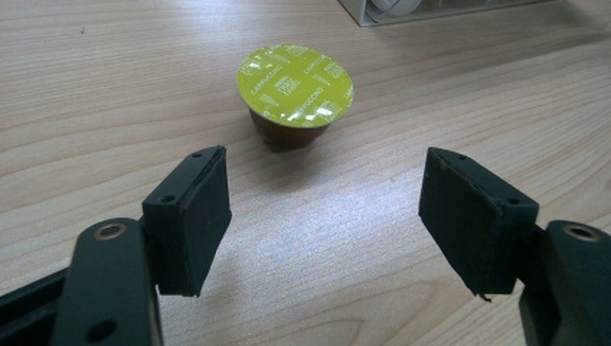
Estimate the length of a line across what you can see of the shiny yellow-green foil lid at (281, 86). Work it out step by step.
Actual size ≈ 5.2 cm
Opposite edges: (238, 86), (352, 86)
Size in pixels = 352 - 238 = 114 px
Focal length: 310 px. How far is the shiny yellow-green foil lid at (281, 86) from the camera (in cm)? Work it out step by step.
Distance = focal length · actual size / size in pixels = 310 · 5.2 / 114 = 14.1 cm
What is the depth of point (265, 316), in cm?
12.2
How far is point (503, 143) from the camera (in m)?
0.194
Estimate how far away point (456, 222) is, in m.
0.090
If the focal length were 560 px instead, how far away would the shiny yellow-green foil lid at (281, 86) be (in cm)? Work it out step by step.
Distance = focal length · actual size / size in pixels = 560 · 5.2 / 114 = 25.5 cm
